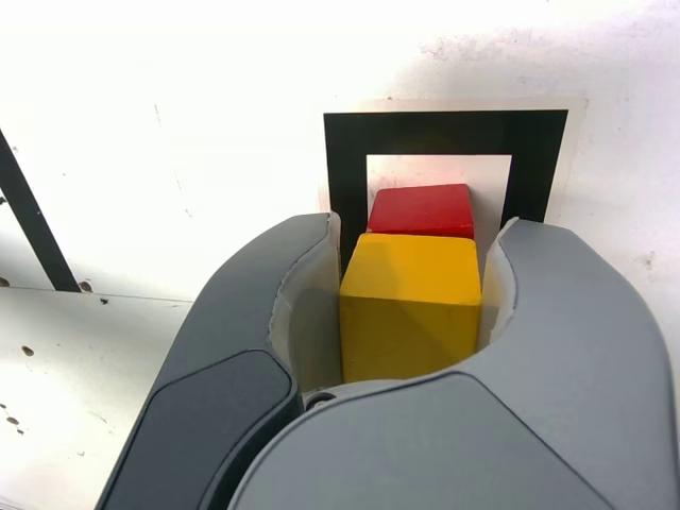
**If I'm looking through this camera, how far away is the spot at pixel column 351, row 28?
(A) 567 millimeters
(B) 159 millimeters
(C) 84 millimeters
(D) 300 millimeters**
(B)

**If I'm looking through this camera, how far away is the spot at pixel column 401, row 103?
(A) 170 millimeters
(B) 311 millimeters**
(A)

**If I'm looking through this camera, how far away is the spot at pixel column 630, row 64?
(A) 149 millimeters
(B) 37 millimeters
(C) 93 millimeters
(D) 58 millimeters**
(A)

**If I'm looking through this camera, how far away is the spot at pixel column 33, row 71?
(A) 430 millimeters
(B) 287 millimeters
(C) 643 millimeters
(D) 192 millimeters**
(D)

**If I'm looking through this camera, how far away is the spot at pixel column 98, row 128?
(A) 201 millimeters
(B) 98 millimeters
(C) 48 millimeters**
(A)

